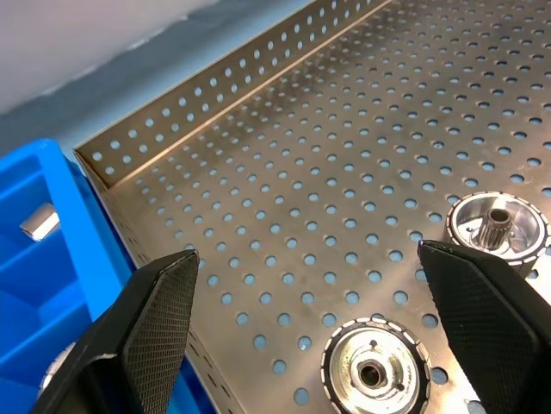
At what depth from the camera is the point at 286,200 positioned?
0.265 meters

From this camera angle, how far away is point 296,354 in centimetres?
19.5

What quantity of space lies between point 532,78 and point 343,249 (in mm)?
224

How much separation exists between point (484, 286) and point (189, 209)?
0.789 feet

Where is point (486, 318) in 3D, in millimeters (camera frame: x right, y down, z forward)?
(45, 23, 71)

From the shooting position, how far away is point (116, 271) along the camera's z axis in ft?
0.512

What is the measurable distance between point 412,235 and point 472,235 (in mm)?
36

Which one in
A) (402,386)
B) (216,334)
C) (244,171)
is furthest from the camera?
(244,171)

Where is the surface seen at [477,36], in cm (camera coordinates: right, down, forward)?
(20.0, -17.1, 33.4)

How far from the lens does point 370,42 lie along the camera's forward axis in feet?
1.206

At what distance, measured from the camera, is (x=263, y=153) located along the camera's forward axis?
301 mm

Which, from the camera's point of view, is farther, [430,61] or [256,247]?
[430,61]

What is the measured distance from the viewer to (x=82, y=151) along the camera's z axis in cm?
28.4

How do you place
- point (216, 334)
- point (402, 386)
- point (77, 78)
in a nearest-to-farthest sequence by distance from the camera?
1. point (402, 386)
2. point (216, 334)
3. point (77, 78)

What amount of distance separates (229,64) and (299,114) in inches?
3.30

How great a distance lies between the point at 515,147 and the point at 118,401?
0.941 feet

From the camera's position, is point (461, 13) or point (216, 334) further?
point (461, 13)

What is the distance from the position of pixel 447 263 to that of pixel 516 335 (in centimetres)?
2.6

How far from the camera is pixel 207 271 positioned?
0.794 feet

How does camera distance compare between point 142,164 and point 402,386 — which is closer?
point 402,386

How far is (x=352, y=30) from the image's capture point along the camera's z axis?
388mm

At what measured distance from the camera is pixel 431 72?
31.8 cm

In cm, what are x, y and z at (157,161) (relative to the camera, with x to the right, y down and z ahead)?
(-11.2, -4.5, 32.3)
